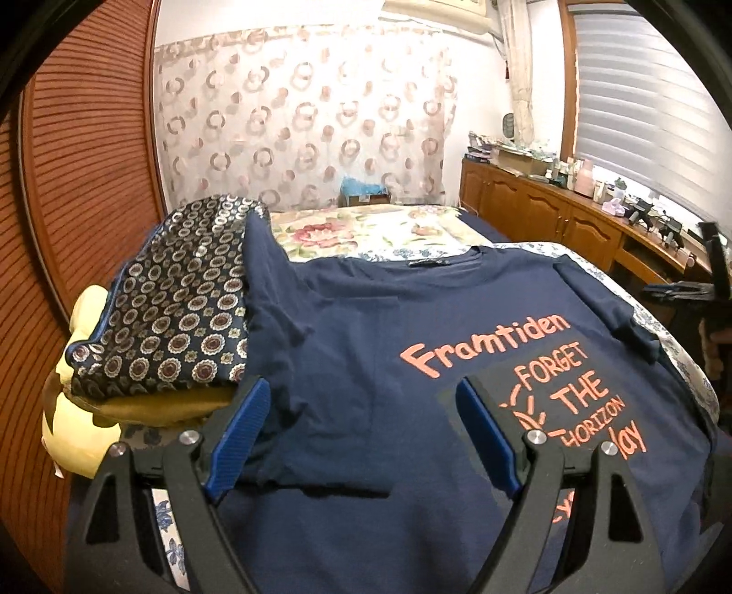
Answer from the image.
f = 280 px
Work out how far pixel 375,272 is from the camera's viewpoint.
(1) 0.635 meters
(2) 0.329 meters
Answer:
(2) 0.329 meters
What's the camera depth reading for pixel 480,350?
(1) 0.415 meters
(2) 0.234 meters
Answer:
(2) 0.234 meters
If you measured straight from pixel 185,118 to pixel 142,411 with a ruler, what would you get?
(1) 6.266 meters
(2) 4.388 meters
(3) 3.073 meters
(4) 2.152 meters
Answer:
(4) 2.152 meters
how far pixel 135,233 from pixel 480,350
(1) 0.495 meters
(2) 1.082 meters
(3) 0.226 meters
(4) 0.103 meters
Answer:
(2) 1.082 meters
Give the depth of pixel 312,250 relative to the camera.
(1) 1.940 meters
(2) 0.548 meters
(3) 1.031 meters
Answer:
(3) 1.031 meters
How far does pixel 142,411 lie from the point of view of this shot?
(1) 0.066 meters
(2) 0.134 meters
(3) 0.033 meters
Answer:
(2) 0.134 meters
